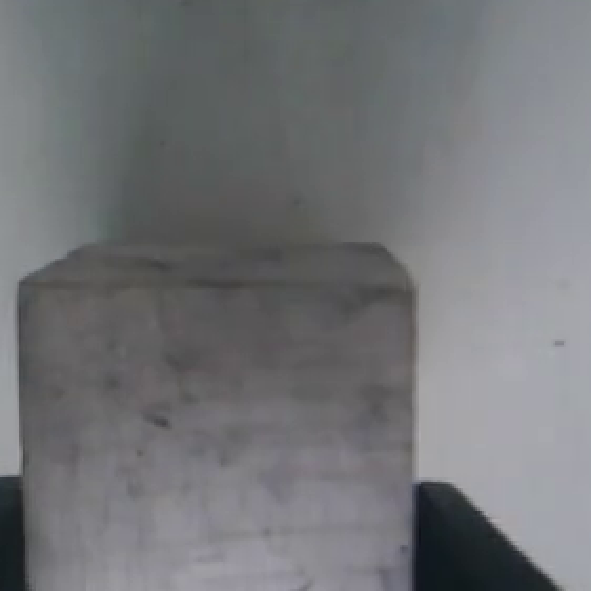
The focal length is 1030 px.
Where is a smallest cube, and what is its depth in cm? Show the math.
Pixel: (215, 394)
Edge pixels: (24, 450), (413, 450)
Apparent span = 413 - 24 = 389 px
Real span ≈ 3.5 cm
Depth = focal length · real span / apparent span = 1030 · 3.5 / 389 = 9.3 cm
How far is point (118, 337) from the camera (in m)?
0.093
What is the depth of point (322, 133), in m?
0.148
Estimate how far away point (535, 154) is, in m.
0.148
